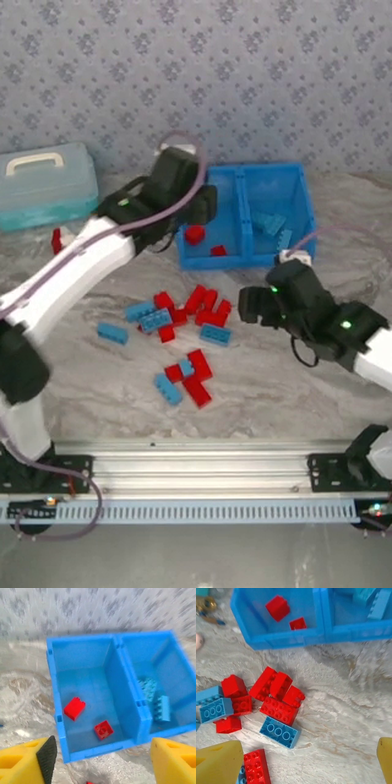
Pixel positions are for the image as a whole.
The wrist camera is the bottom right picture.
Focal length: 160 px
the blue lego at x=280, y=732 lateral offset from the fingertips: 4.9 centimeters left.
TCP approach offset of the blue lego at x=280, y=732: 14.8 centimeters.
